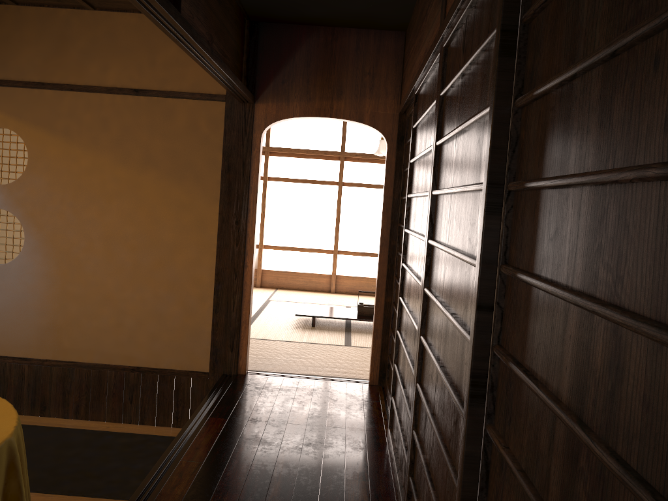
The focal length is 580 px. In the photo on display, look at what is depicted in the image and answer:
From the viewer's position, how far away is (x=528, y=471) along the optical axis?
1.12m

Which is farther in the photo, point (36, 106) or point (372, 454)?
point (36, 106)

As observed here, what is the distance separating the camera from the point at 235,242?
425 centimetres

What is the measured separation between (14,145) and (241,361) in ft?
10.3

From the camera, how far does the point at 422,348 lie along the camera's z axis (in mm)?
2308

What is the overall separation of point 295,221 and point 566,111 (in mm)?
11579

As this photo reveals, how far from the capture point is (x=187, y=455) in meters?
2.93

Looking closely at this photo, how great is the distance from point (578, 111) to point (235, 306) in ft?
11.7

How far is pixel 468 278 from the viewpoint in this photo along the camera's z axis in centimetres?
158

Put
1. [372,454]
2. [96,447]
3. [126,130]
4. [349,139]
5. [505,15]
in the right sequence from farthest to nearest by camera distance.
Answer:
[349,139] > [126,130] > [96,447] > [372,454] > [505,15]

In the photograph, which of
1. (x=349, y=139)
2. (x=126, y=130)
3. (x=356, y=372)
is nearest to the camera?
(x=126, y=130)

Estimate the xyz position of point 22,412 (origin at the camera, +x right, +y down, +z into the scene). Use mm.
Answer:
(-2351, 1350, 4364)

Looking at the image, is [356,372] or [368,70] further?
[356,372]

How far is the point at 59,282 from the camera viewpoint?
4309 millimetres

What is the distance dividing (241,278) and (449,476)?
9.33ft

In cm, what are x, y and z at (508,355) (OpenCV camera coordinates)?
(38, 27, 127)

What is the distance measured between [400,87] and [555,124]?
318 centimetres

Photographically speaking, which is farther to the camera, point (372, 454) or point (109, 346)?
point (109, 346)

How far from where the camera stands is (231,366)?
4.30m

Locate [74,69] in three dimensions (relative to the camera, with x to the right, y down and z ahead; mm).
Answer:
(-1899, -1200, 4225)

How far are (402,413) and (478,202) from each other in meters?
1.67

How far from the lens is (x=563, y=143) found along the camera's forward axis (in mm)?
1056

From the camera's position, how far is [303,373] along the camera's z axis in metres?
4.45
